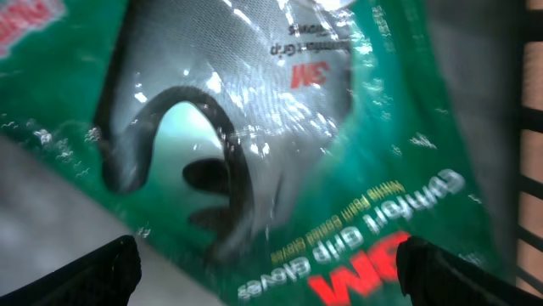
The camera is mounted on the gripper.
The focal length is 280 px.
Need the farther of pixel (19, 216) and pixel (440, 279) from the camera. Pixel (19, 216).
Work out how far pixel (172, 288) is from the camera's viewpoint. 0.133 m.
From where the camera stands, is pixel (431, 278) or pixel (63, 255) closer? Pixel (431, 278).
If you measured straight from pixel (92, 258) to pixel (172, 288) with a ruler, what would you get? 0.068 m.
